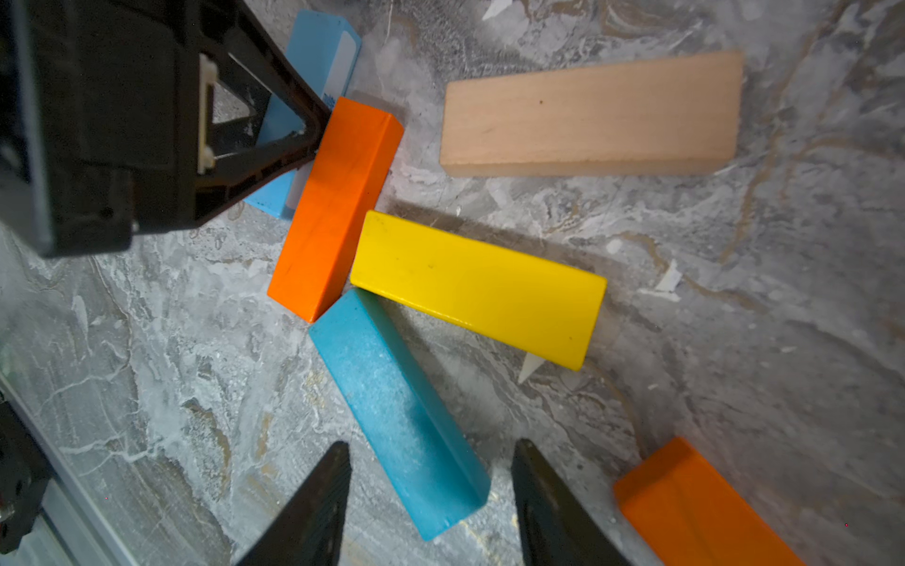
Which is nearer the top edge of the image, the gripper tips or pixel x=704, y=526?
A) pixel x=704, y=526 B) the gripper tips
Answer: B)
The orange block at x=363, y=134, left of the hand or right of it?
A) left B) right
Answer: A)
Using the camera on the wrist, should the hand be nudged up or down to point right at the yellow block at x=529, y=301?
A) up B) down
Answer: A)
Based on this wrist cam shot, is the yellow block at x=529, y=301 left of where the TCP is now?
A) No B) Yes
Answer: A)
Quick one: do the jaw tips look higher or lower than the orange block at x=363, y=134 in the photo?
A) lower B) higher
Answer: A)
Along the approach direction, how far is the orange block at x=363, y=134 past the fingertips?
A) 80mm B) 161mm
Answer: A)
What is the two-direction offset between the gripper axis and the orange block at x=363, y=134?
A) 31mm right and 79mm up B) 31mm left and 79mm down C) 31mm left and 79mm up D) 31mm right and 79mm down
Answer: C)
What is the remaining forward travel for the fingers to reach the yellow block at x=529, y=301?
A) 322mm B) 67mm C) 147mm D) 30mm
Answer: D)
